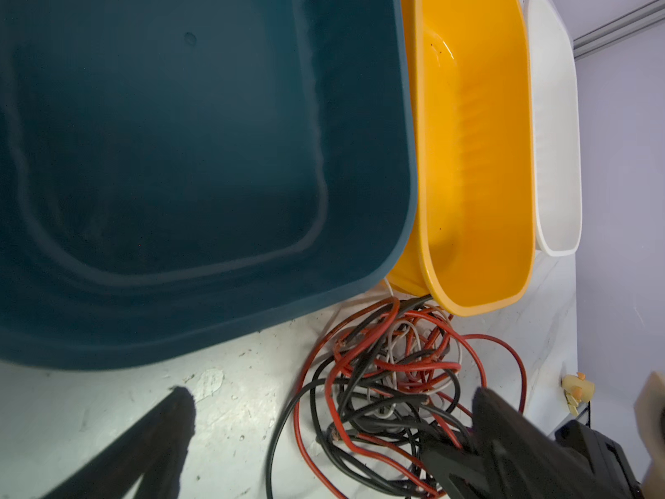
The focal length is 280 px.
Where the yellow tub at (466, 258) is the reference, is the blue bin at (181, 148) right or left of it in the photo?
left
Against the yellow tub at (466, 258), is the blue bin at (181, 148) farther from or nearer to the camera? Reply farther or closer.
closer
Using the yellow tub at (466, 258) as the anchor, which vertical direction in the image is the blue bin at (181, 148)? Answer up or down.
up
